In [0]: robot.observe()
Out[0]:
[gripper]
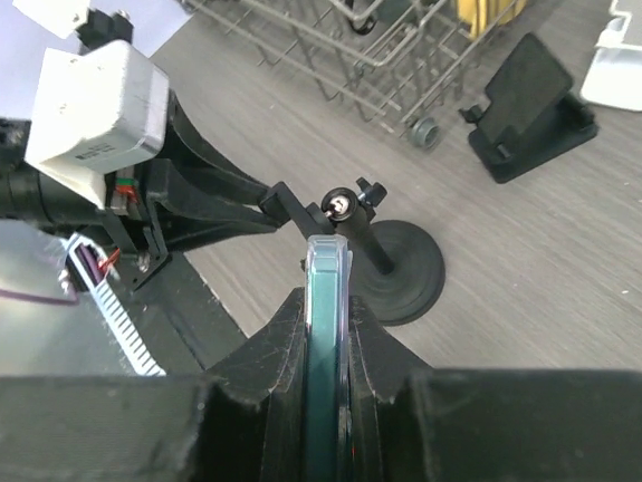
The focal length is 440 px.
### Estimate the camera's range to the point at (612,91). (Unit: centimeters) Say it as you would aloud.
forty-three centimetres

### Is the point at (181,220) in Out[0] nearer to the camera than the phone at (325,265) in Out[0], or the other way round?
the phone at (325,265) in Out[0]

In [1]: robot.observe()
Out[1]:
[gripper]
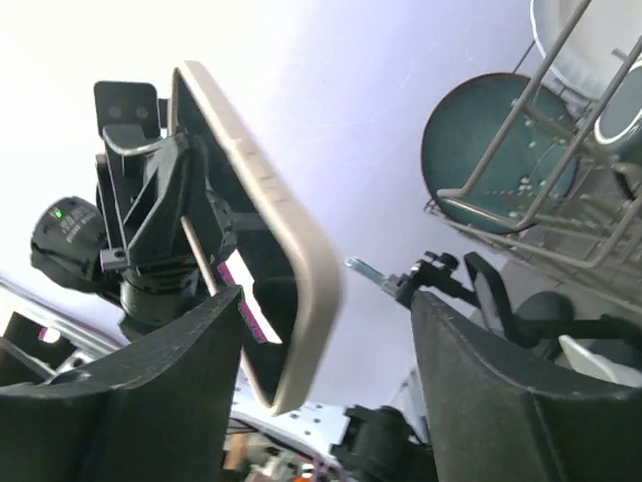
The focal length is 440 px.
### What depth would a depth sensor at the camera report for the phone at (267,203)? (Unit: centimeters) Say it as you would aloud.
twelve centimetres

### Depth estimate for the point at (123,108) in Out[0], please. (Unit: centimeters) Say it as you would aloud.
sixteen centimetres

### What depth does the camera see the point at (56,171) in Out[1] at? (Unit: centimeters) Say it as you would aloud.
eighty-one centimetres

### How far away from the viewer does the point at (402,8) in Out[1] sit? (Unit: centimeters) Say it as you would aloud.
seventy centimetres

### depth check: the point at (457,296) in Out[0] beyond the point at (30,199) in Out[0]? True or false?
true

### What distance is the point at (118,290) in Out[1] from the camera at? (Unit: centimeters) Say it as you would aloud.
thirty-five centimetres

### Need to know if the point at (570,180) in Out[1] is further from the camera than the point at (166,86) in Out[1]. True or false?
false

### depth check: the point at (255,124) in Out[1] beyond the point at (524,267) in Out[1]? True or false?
true

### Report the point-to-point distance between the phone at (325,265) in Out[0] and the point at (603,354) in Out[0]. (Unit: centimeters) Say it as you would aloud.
thirty-six centimetres

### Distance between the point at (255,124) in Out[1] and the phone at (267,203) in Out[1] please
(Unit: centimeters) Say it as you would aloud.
sixty-seven centimetres

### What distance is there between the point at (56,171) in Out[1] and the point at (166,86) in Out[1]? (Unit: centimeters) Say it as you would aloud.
twenty-six centimetres

